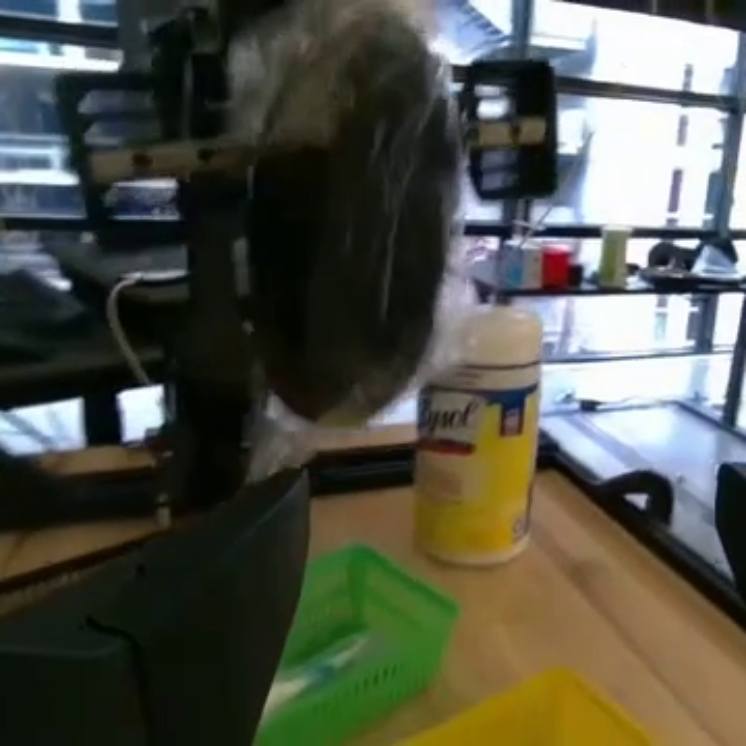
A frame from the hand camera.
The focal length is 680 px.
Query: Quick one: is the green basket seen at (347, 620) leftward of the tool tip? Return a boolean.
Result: True
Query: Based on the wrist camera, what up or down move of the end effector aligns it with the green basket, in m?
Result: A correction of 0.287 meters down.
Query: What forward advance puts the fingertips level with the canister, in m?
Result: 0.393 meters.
